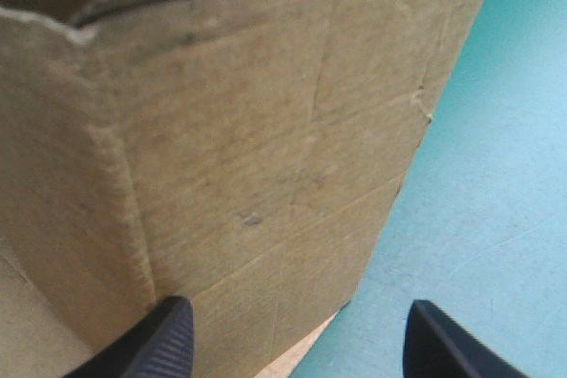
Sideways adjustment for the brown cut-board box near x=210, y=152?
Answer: left: 1.8 cm
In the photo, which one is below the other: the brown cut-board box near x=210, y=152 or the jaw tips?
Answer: the jaw tips
